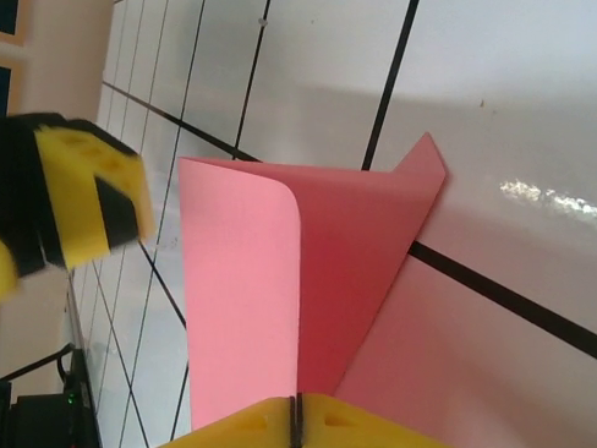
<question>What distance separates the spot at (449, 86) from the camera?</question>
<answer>4.7 in</answer>
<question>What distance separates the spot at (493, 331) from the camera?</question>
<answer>4.0 in</answer>
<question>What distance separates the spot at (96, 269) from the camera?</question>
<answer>21.4 in</answer>
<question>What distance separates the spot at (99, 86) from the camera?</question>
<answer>26.6 in</answer>
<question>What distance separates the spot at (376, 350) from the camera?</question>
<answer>5.1 in</answer>
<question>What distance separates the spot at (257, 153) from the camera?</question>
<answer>8.2 in</answer>
